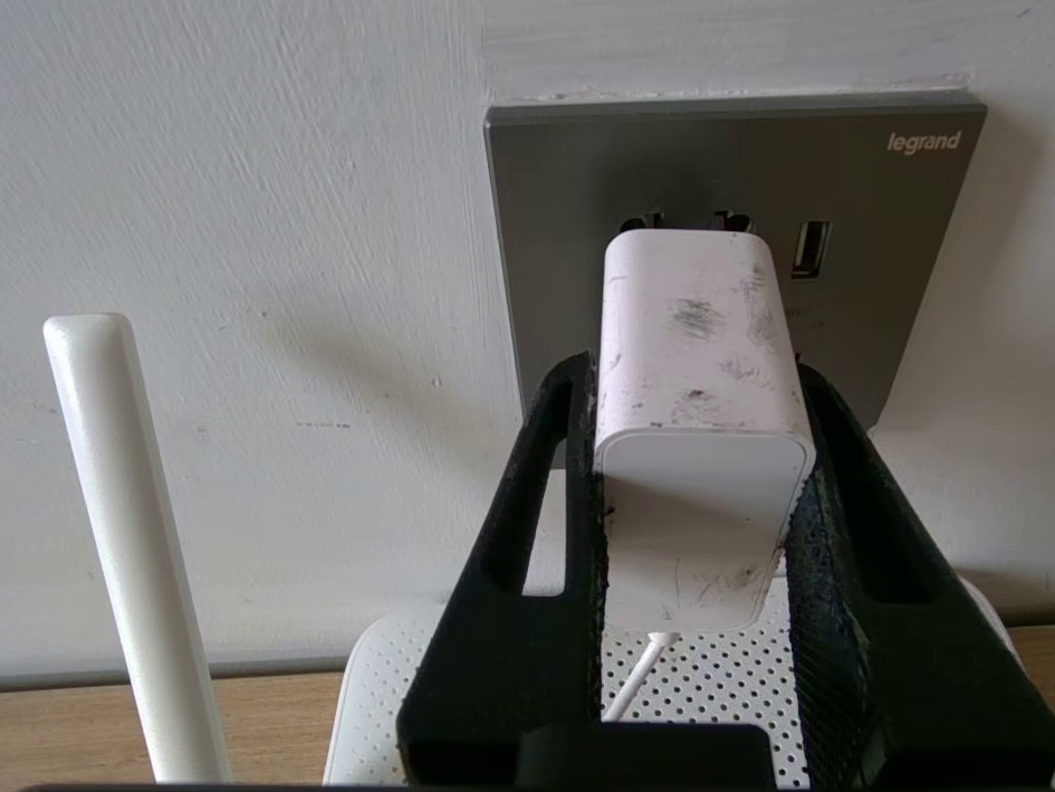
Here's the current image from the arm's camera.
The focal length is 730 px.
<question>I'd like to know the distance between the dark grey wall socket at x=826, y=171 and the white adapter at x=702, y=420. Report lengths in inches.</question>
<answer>2.5 in.</answer>
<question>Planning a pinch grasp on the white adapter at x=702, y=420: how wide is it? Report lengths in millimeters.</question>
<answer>28 mm.</answer>
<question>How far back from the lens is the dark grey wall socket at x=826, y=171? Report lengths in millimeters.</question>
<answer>131 mm.</answer>
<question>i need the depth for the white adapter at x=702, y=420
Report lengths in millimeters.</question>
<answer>96 mm.</answer>
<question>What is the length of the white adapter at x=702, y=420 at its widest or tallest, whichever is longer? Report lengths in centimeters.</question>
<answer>6.8 cm.</answer>
